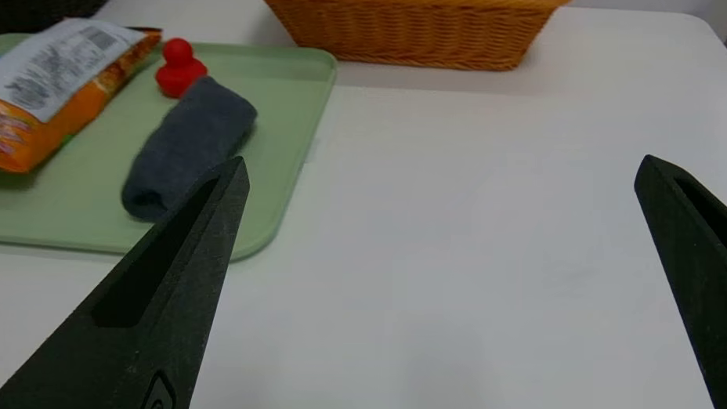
Question: what depth is the point at <475, 139> at
Answer: 16.1in

Question: What's the z-distance of the point at <525, 142> from the camera?
Answer: 15.8in

Question: Which lies at the greater depth: the point at <417, 208> or the point at <396, 351>?
Answer: the point at <417, 208>

